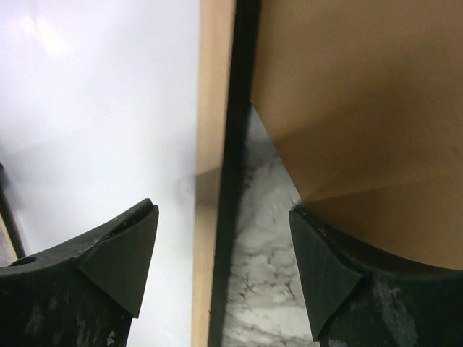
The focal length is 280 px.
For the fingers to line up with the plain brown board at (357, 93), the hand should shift 5.6 cm right.
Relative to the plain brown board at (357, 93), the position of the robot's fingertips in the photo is lower.
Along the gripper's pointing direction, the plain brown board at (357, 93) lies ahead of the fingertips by 1.6 cm.
